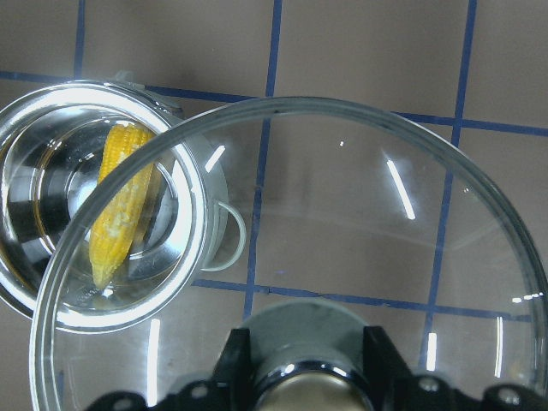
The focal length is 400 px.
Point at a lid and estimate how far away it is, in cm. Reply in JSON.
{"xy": [370, 217], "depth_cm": 50.4}
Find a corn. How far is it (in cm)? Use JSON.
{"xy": [113, 230], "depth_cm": 42.7}
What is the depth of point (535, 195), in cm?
49.8
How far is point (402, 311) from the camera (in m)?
0.52
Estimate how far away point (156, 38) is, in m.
0.49
